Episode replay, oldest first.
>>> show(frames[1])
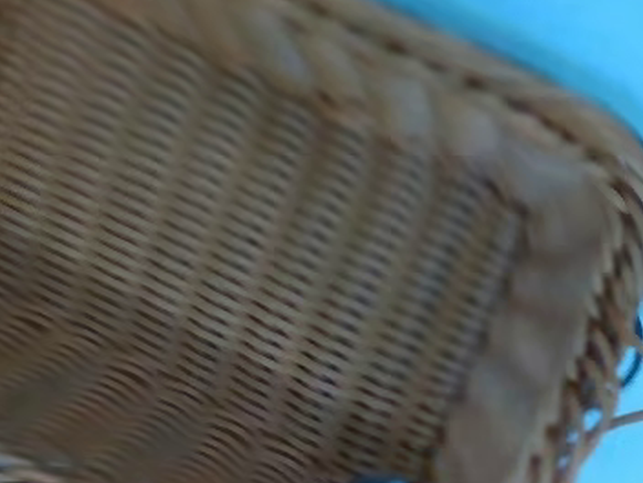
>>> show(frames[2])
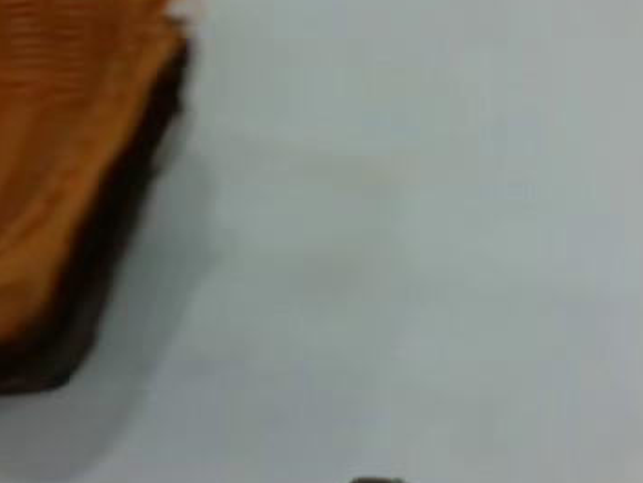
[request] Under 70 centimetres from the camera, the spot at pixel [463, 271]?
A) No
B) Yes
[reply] B
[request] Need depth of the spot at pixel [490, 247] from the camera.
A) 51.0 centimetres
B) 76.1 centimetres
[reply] A
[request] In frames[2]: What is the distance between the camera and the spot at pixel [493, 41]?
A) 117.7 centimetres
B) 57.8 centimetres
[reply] B
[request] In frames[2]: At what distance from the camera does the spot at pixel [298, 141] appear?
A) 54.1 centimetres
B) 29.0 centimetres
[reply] A
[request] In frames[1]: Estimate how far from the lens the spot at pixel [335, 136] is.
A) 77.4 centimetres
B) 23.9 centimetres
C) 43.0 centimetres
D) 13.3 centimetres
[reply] C
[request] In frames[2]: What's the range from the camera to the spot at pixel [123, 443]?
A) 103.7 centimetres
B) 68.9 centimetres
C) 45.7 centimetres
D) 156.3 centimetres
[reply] C
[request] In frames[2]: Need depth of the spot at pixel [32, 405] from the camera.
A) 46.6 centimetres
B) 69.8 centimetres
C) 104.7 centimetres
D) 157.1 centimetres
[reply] A
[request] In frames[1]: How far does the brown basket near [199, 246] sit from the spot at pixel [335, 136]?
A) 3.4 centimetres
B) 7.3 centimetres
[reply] B
